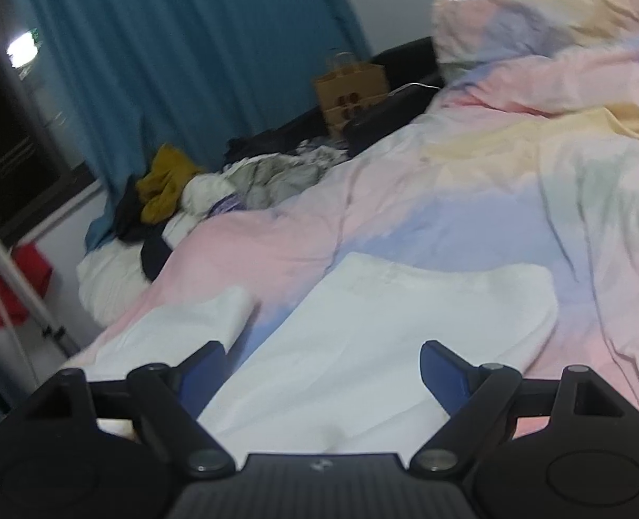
the spot at pixel x=472, y=93 observed depth: 0.746 meters
the spot at pixel x=88, y=205 depth from viewpoint: 1.411 meters
distance camera to the spot at pixel x=86, y=274: 1.172 meters
distance camera to the spot at pixel x=542, y=1: 0.602 meters
